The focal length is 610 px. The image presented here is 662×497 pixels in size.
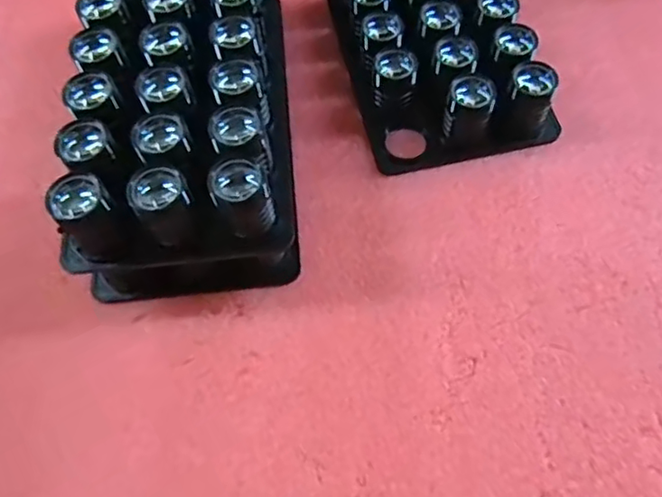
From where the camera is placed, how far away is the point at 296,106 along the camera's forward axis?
340 mm

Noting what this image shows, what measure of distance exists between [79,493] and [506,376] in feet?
0.61

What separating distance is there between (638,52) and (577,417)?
213 mm

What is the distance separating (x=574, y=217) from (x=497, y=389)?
9.6 centimetres

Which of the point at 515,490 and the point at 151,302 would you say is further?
the point at 151,302

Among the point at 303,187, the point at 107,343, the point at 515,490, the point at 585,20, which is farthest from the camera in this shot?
the point at 585,20

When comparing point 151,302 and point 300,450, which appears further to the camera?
point 151,302

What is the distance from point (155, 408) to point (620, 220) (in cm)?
23.5

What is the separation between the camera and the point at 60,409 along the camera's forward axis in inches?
10.78

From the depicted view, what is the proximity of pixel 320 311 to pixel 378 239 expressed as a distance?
4.7 cm

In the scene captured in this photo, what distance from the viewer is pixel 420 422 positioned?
0.854 ft

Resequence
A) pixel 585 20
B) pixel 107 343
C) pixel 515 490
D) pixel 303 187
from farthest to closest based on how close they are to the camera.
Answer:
pixel 585 20 → pixel 303 187 → pixel 107 343 → pixel 515 490

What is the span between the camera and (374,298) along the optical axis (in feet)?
0.94

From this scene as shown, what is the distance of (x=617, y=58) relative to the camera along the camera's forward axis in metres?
0.34

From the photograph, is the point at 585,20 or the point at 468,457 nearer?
the point at 468,457

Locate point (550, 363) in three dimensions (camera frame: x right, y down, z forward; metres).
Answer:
(0.097, 0.050, 0.269)

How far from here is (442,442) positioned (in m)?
0.26

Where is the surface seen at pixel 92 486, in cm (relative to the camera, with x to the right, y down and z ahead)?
(-9.9, 9.9, 25.9)

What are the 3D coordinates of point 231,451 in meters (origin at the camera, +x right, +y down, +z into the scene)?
(-0.042, 0.085, 0.260)

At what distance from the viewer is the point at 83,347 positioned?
28.4 centimetres

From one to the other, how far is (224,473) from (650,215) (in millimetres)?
233

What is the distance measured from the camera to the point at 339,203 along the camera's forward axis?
1.021 ft

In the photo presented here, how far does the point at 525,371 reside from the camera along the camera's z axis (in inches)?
10.54
